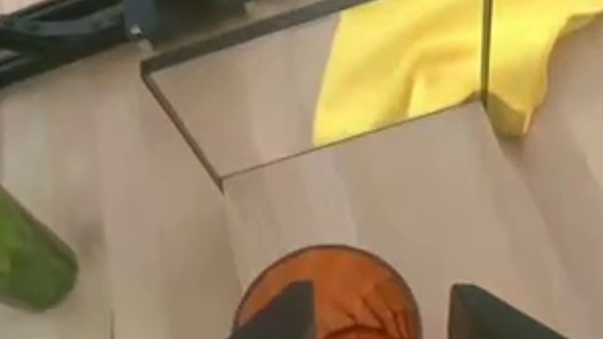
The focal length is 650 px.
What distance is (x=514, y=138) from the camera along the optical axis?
492 mm

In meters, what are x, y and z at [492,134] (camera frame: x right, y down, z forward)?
(0.133, -0.024, 0.451)

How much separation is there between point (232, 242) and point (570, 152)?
0.839 feet

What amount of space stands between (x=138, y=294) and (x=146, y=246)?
0.134 ft

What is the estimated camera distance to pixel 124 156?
574 millimetres

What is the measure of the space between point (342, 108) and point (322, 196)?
9.8cm

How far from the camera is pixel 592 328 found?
40.7 centimetres

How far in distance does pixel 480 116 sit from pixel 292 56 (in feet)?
0.626

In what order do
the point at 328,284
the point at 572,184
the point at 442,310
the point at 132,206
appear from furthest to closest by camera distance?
the point at 132,206 > the point at 572,184 > the point at 442,310 > the point at 328,284

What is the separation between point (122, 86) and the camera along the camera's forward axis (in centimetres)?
61.7

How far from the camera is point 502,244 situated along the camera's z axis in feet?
1.338

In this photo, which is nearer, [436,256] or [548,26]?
[436,256]

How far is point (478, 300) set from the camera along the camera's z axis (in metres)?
0.098

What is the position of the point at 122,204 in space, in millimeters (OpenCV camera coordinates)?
(-150, 30, 548)

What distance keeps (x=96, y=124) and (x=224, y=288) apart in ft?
0.720

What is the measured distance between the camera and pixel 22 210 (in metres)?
0.471

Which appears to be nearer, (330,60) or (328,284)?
(328,284)

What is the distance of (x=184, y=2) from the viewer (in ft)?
2.007

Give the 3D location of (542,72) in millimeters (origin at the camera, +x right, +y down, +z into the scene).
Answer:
(179, -71, 484)

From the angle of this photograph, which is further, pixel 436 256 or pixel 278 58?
pixel 278 58

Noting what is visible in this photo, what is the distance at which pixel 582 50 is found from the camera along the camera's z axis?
0.518 meters

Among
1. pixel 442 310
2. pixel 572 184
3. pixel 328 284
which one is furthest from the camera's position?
pixel 572 184

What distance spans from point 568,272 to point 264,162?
0.804 ft
